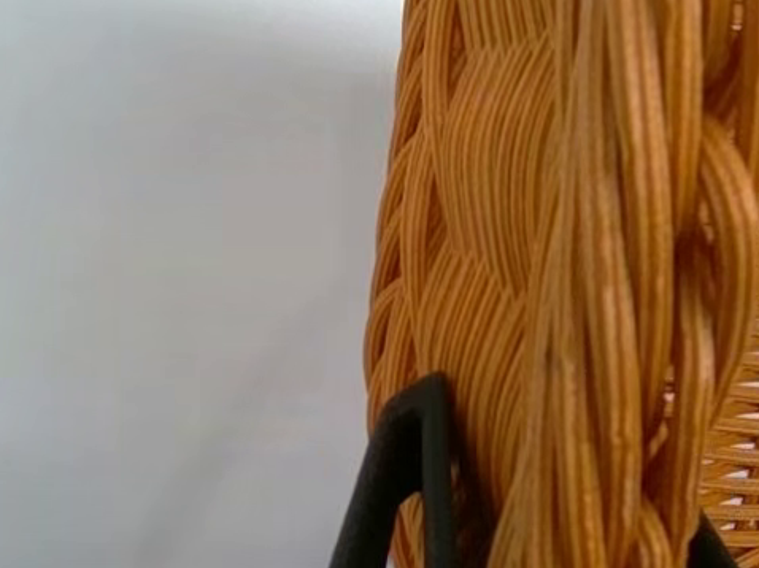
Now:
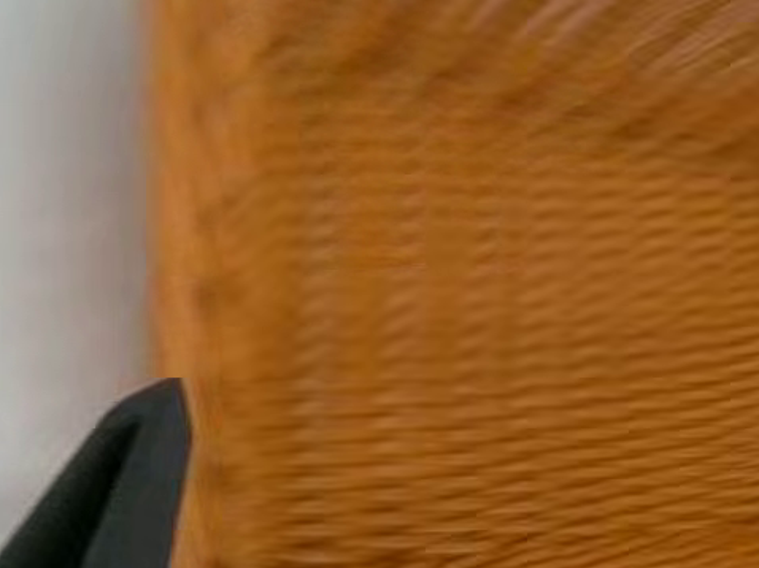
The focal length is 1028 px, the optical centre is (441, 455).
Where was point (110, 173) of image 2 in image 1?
[314, 165]
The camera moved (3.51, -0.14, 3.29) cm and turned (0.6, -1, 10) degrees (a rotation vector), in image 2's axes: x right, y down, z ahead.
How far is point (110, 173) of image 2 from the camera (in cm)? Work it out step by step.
In image 1: (314, 165)
Lens distortion: small
Without the rotation = (314, 165) rotated by (-0.6, 1, -10) degrees = (285, 202)
Disparity in x = 285 - 110 = 175 px
Pixels from centre = 285 - 441 = -156 px
Depth = (focal length * move right - pixels from centre * move ahead) / disparity = (1028 * 3.51 - (-156) * 3.29) / 175 = (3608.28 - (-513.24)) / 175 = 4121.52 / 175 = 23.6 cm
